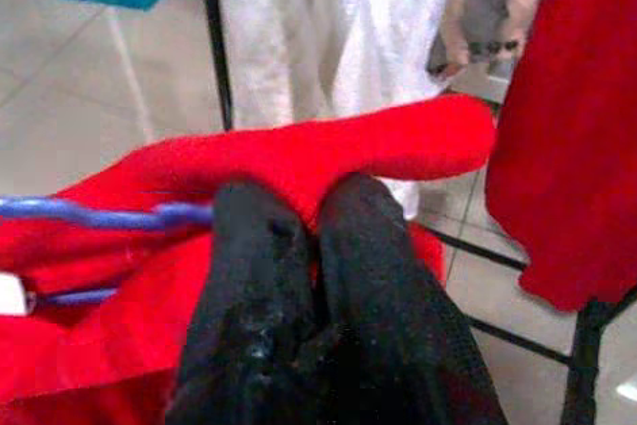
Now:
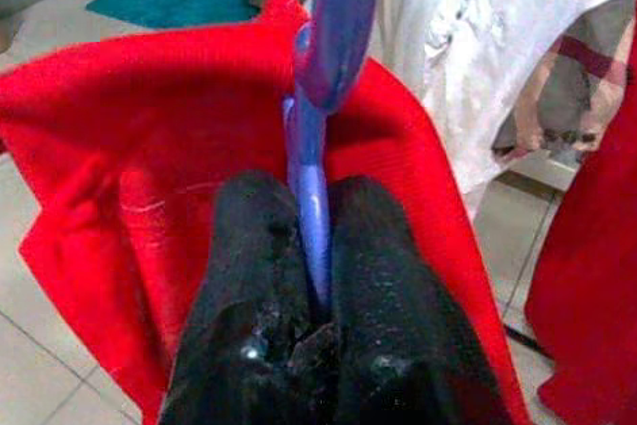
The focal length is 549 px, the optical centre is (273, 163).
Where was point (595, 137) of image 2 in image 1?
[518, 43]
